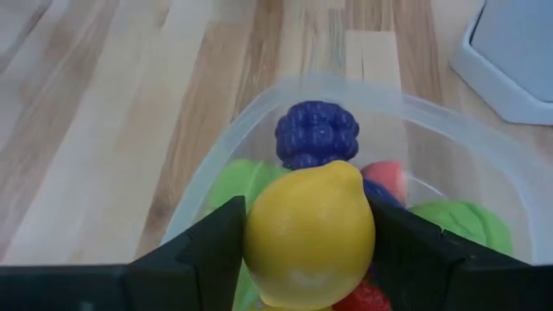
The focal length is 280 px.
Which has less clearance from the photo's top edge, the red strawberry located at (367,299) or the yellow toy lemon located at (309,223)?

the yellow toy lemon

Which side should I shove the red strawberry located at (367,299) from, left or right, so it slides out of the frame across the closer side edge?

left

